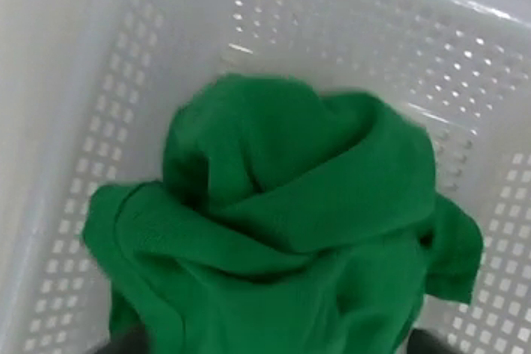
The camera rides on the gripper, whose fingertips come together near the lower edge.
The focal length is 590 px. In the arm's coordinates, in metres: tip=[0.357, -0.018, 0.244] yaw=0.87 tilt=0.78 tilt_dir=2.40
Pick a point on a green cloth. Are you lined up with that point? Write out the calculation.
Green cloth: at (281, 244)
Going straight down, the gripper lands at: (272, 279)
Error right in the picture ≈ 0.004 m
Error up in the picture ≈ 0.017 m
Picture right, in the arm's axes = (cos(yaw), sin(yaw)) = (cos(0.87), sin(0.87)) = (0.645, 0.764)
Picture up, in the arm's axes = (-sin(yaw), cos(yaw)) = (-0.764, 0.645)
Move = error right * picture right + error up * picture up = 0.004 * (0.645, 0.764) + 0.017 * (-0.764, 0.645) = (-0.010, 0.014) m
Target = tip + move = (0.357, -0.018) + (-0.010, 0.014) = (0.347, -0.004) m
Distance to move = sqrt((-0.010)^2 + 0.014^2) = 0.017 m
Lined up (within 0.02 m)? 0.017 < 0.02, so yes
